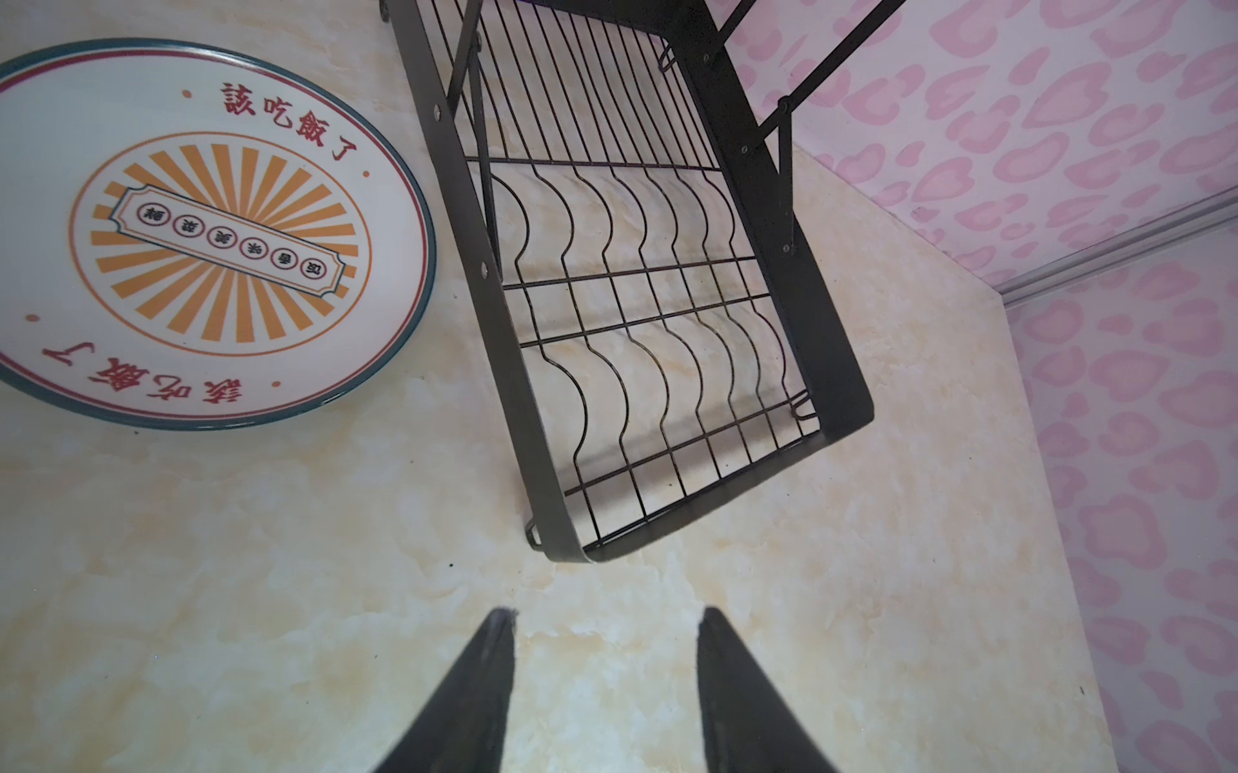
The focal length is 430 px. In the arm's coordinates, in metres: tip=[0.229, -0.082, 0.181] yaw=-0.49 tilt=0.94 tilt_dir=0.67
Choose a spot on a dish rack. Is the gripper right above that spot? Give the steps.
Dish rack: pixel (828, 346)
Going straight down, the gripper lands at: (455, 588)
Gap right in the image ≈ 0.278 m
Gap up in the image ≈ 0.172 m
Image right, in the arm's axes = (cos(yaw), sin(yaw)) = (cos(-0.49), sin(-0.49)) = (0.882, -0.471)
Image up, in the arm's axes = (-sin(yaw), cos(yaw)) = (0.471, 0.882)
Move = gap right × image right + gap up × image up = 0.278 × (0.882, -0.471) + 0.172 × (0.471, 0.882) = (0.326, 0.021) m
Target = tip + move = (0.229, -0.082) + (0.326, 0.021) = (0.555, -0.061) m
Distance to move = √(0.326² + 0.021²) = 0.327 m
Lined up (within 0.02 m)? 0.327 ≥ 0.02, so no
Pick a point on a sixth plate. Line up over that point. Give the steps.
Sixth plate: pixel (200, 235)
Going straight down, the gripper lands at: (455, 588)
Gap right in the image ≈ -0.147 m
Gap up in the image ≈ 0.163 m
Image right, in the arm's axes = (cos(yaw), sin(yaw)) = (cos(-0.49), sin(-0.49)) = (0.882, -0.471)
Image up, in the arm's axes = (-sin(yaw), cos(yaw)) = (0.471, 0.882)
Move = gap right × image right + gap up × image up = -0.147 × (0.882, -0.471) + 0.163 × (0.471, 0.882) = (-0.053, 0.213) m
Target = tip + move = (0.229, -0.082) + (-0.053, 0.213) = (0.176, 0.131) m
Distance to move = √((-0.053)² + 0.213²) = 0.219 m
Lined up before the move (within 0.02 m)? 0.219 ≥ 0.02, so no
